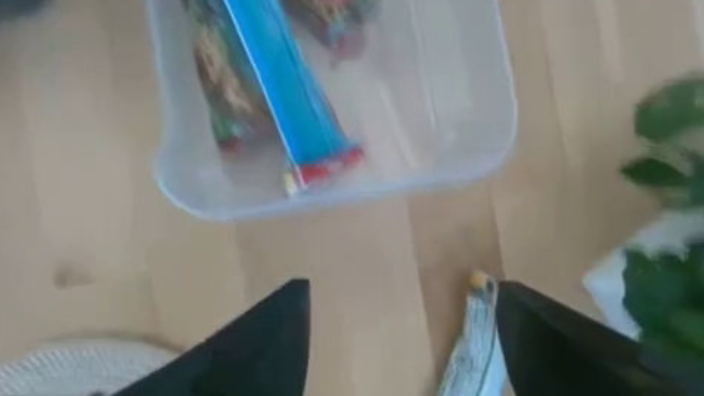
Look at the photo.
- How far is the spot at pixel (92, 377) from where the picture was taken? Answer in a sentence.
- From the lens, the spot at pixel (92, 377) is about 235 mm away.
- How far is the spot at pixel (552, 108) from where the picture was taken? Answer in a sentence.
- From the lens, the spot at pixel (552, 108) is about 274 mm away.
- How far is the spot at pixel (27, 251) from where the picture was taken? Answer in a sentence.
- From the lens, the spot at pixel (27, 251) is about 242 mm away.
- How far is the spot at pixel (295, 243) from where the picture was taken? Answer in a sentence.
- From the lens, the spot at pixel (295, 243) is about 256 mm away.
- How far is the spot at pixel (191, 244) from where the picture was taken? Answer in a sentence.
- From the lens, the spot at pixel (191, 244) is about 251 mm away.
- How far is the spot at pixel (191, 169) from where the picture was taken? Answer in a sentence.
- From the lens, the spot at pixel (191, 169) is about 252 mm away.
